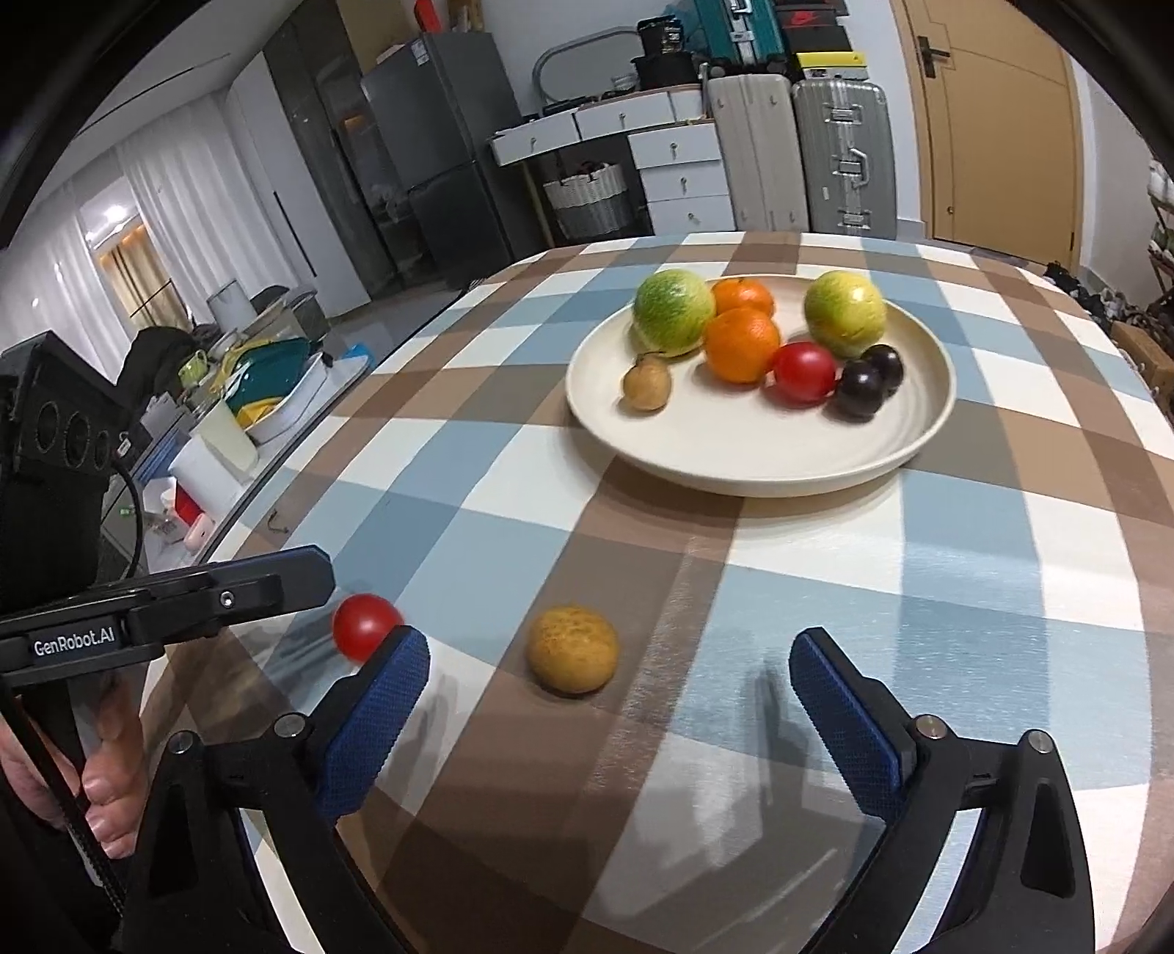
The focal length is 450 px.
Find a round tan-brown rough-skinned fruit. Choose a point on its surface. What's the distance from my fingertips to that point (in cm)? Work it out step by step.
Where the fingertips would meet: at (612, 632), depth ≈ 12.9 cm
Round tan-brown rough-skinned fruit: at (573, 649), depth ≈ 13.3 cm
Ahead = object depth − fingertip depth = 13.3 − 12.9 = 0.4 cm
Right of the fingertips ≈ -1.2 cm
Down from the fingertips ≈ 0.7 cm
Distance = √(ahead² + right² + down²) = √(0.4² + (-1.2)² + 0.7²) = 1.4 cm
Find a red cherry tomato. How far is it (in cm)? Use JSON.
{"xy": [803, 373], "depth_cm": 19.3}
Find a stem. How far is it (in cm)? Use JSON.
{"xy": [649, 357], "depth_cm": 22.5}
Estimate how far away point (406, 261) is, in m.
2.76
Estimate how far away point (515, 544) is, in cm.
19.7
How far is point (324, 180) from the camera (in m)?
2.29
